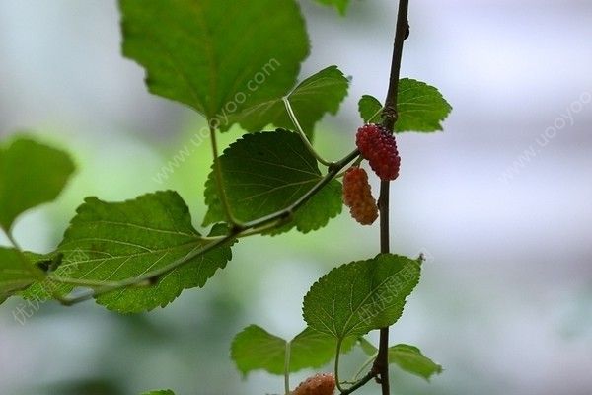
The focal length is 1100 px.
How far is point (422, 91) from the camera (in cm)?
38.8
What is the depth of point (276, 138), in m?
0.381
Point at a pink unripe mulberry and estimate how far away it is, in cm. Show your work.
Pixel: (359, 196)
Endpoints: (350, 167), (367, 224)
Span in pixels = sqrt((367 - 350)^2 + (224 - 167)^2) = 59 px
Physical span: about 2.0 cm
Depth = focal length * physical span / span in pixels = 1100 * 2.0 / 59 = 37.3 cm
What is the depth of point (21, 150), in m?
0.288
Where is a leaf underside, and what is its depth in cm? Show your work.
Pixel: (138, 250)
Endpoints: (59, 246), (231, 256)
Span in pixels = sqrt((231 - 59)^2 + (256 - 246)^2) = 172 px
Physical span: about 5.5 cm
Depth = focal length * physical span / span in pixels = 1100 * 5.5 / 172 = 35.2 cm
